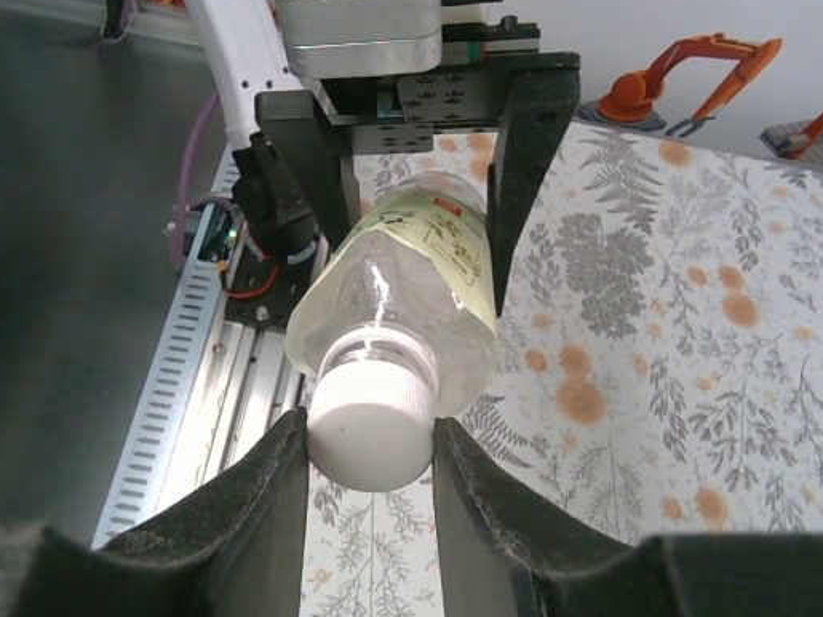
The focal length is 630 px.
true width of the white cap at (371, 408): 27mm.
